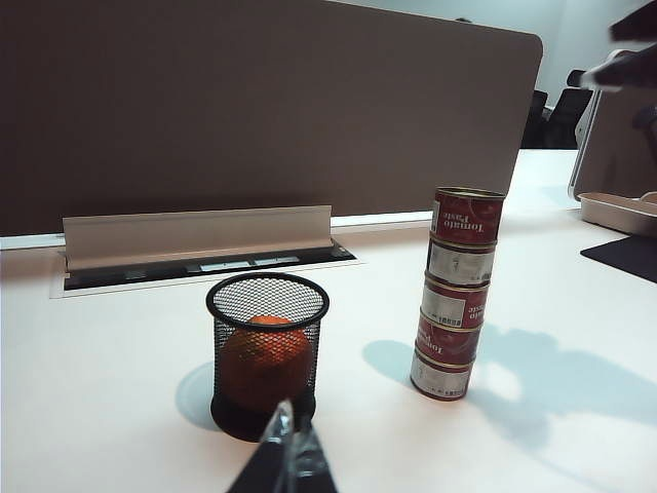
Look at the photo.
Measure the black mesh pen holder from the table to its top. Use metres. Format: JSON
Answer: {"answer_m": 0.10}
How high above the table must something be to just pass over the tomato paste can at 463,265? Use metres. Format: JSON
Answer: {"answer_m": 0.14}
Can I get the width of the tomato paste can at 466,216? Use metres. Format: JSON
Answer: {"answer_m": 0.05}
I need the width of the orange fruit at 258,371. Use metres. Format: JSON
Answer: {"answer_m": 0.07}
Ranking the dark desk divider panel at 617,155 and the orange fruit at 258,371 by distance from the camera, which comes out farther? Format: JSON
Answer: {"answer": "dark desk divider panel"}
